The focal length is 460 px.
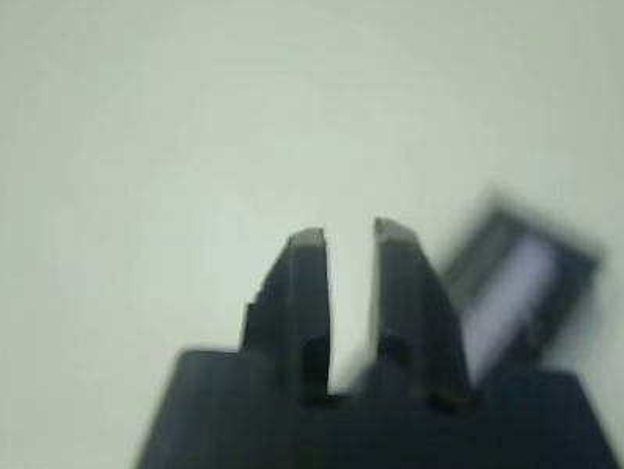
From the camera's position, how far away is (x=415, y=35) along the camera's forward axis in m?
0.324

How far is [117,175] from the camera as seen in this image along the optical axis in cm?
29.2

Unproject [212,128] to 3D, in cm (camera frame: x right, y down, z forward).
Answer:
(-6.1, -6.6, 30.2)

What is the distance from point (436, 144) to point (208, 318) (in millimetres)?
158

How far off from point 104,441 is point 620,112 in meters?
0.313

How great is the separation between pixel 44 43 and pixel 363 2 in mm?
248

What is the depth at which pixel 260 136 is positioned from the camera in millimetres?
292

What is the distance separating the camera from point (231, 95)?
0.316 metres

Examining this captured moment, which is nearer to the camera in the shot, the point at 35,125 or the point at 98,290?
the point at 98,290

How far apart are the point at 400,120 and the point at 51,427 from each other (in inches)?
9.41

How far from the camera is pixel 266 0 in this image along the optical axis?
372 millimetres

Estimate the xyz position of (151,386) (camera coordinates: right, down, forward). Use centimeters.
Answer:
(-7.2, 6.9, 21.0)

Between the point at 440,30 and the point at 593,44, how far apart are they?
0.097 meters

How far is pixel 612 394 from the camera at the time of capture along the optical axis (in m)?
0.176

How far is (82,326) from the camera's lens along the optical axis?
235 millimetres

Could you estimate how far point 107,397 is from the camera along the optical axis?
0.689 feet

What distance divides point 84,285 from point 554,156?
25.9 cm

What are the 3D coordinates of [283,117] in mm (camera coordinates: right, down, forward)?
(-17, -72, 297)

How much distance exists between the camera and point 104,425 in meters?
0.202
